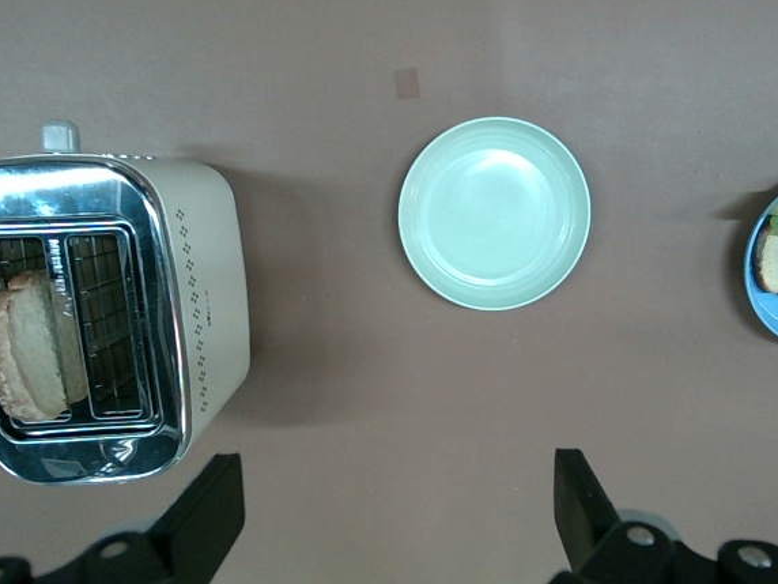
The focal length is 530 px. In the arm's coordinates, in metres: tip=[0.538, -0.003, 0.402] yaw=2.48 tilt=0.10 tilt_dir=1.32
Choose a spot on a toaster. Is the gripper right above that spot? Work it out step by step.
Toaster: at (133, 236)
Going straight down, the gripper lands at: (410, 256)
Offset right in the image ≈ -0.194 m
Offset up in the image ≈ 0.047 m
Image right, in the arm's axes = (cos(yaw), sin(yaw)) = (cos(2.48), sin(2.48)) = (-0.789, 0.614)
Image up, in the arm's axes = (-sin(yaw), cos(yaw)) = (-0.614, -0.789)
Move = offset right × image right + offset up × image up = -0.194 × (-0.789, 0.614) + 0.047 × (-0.614, -0.789) = (0.124, -0.156) m
New position = tip + move = (0.538, -0.003) + (0.124, -0.156) = (0.662, -0.159) m
Length of the move = √(0.124² + (-0.156)²) = 0.199 m
Lined up (within 0.02 m)? 0.199 ≥ 0.02, so no
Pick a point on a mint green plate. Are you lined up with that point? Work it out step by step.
Mint green plate: at (495, 203)
Going straight down, the gripper lands at: (410, 256)
Offset right in the image ≈ 0.091 m
Offset up in the image ≈ 0.052 m
Image right, in the arm's axes = (cos(yaw), sin(yaw)) = (cos(2.48), sin(2.48)) = (-0.789, 0.614)
Image up, in the arm's axes = (-sin(yaw), cos(yaw)) = (-0.614, -0.789)
Move = offset right × image right + offset up × image up = 0.091 × (-0.789, 0.614) + 0.052 × (-0.614, -0.789) = (-0.104, 0.015) m
New position = tip + move = (0.538, -0.003) + (-0.104, 0.015) = (0.434, 0.012) m
Length of the move = √((-0.104)² + 0.015²) = 0.105 m
Lined up (within 0.02 m)? 0.105 ≥ 0.02, so no
